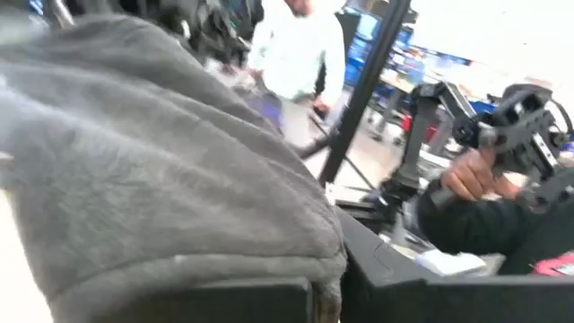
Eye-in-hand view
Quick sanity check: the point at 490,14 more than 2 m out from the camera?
Yes
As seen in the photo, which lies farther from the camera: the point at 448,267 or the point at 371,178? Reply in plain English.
Of the point at 448,267 and the point at 371,178, the more distant from the viewpoint is the point at 371,178.
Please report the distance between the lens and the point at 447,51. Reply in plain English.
Looking through the camera, the point at 447,51 is about 4.42 m away.
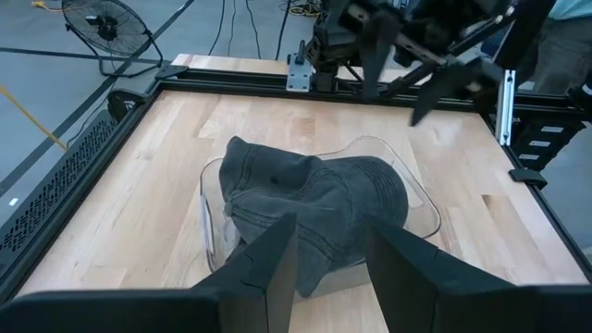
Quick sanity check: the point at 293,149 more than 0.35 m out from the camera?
Yes
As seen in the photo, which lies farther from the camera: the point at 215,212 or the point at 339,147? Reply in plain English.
Of the point at 215,212 and the point at 339,147, the more distant from the viewpoint is the point at 339,147.
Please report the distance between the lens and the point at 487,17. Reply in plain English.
Looking through the camera, the point at 487,17 is about 0.27 m away.
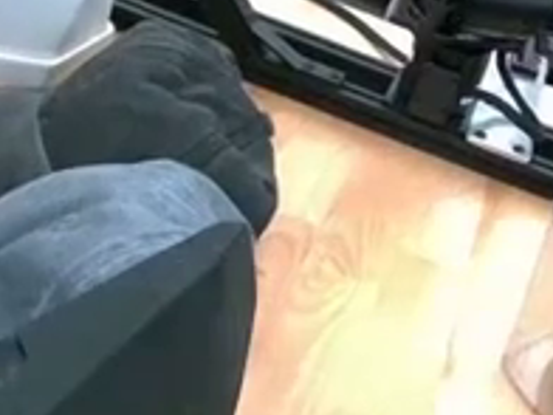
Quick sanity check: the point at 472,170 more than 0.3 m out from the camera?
Yes
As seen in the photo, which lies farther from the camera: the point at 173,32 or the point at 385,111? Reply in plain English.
Of the point at 173,32 and the point at 385,111, the more distant from the viewpoint is the point at 385,111.
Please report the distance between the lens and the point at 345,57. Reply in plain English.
Looking through the camera, the point at 345,57 is about 0.73 m away.
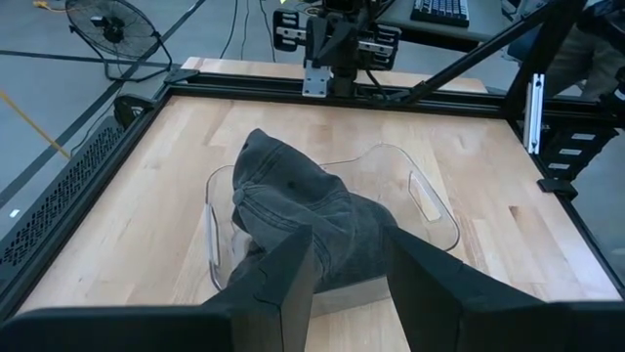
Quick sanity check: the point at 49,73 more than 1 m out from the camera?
Yes
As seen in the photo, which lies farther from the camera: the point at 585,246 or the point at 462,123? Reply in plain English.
Of the point at 585,246 and the point at 462,123, the more distant from the viewpoint is the point at 462,123.
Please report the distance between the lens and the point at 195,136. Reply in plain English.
Looking through the camera, the point at 195,136 is about 0.58 m away.
